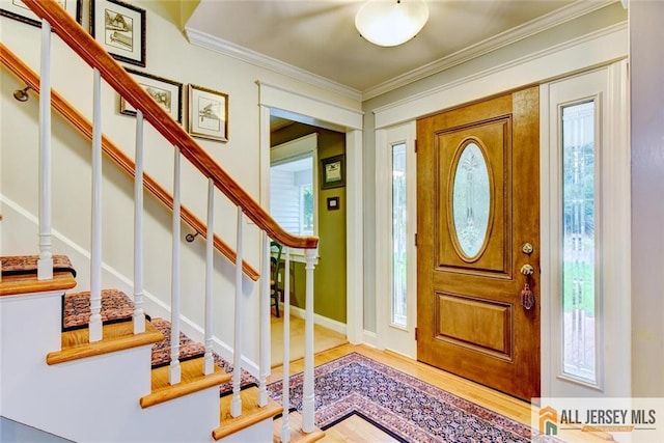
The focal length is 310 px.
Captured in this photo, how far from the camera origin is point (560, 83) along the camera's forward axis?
189 cm

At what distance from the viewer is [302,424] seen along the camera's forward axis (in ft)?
5.11

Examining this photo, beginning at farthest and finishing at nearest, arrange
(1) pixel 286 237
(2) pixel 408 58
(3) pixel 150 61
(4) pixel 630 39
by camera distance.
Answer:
1. (2) pixel 408 58
2. (3) pixel 150 61
3. (1) pixel 286 237
4. (4) pixel 630 39

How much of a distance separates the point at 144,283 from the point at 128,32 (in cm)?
145

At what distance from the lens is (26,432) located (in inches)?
44.1

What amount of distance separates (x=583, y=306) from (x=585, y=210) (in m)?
0.57

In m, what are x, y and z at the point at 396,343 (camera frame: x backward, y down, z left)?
(-2.76, 1.09, -0.58)

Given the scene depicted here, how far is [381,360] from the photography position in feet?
8.68

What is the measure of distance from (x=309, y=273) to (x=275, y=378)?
1.28 meters

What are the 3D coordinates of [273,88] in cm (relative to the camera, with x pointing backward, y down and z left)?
(-240, -103, 45)

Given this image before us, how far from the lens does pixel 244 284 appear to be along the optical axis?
7.11 ft

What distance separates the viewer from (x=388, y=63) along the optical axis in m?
2.44

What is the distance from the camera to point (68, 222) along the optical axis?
159cm

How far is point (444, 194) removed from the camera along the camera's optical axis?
244 centimetres

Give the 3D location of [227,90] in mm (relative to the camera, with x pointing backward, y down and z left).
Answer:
(-2195, -924, 737)

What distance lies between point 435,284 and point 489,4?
74.6 inches

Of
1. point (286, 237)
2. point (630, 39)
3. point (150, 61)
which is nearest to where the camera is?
point (630, 39)

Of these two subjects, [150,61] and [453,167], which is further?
[453,167]

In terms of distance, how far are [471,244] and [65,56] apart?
2.71 m

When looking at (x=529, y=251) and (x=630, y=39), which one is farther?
(x=529, y=251)

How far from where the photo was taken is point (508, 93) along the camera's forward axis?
6.93 ft

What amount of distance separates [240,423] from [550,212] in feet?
6.69

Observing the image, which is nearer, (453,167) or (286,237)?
(286,237)
